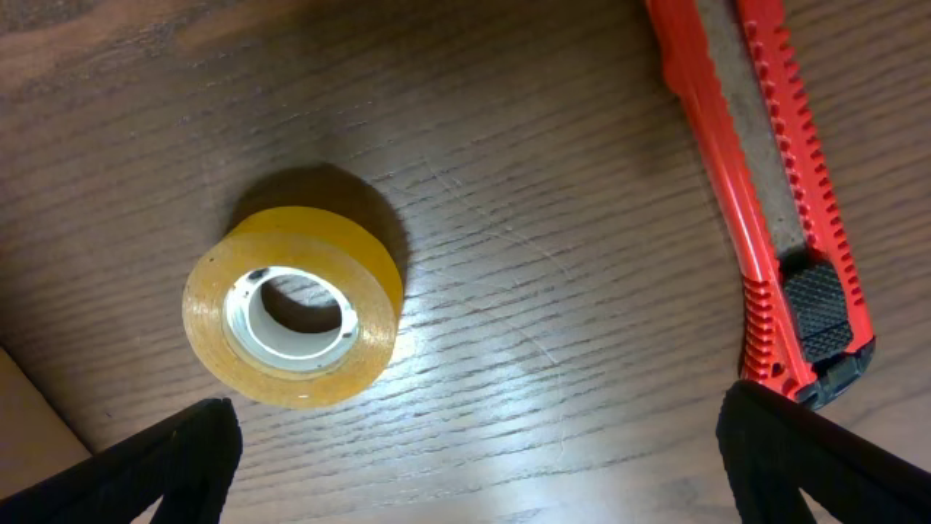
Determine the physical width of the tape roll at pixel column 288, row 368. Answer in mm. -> 54 mm
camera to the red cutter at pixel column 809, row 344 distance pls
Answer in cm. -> 13.3 cm
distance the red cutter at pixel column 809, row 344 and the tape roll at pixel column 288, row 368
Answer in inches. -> 5.8 in
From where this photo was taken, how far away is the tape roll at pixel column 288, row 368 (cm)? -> 13.2 cm
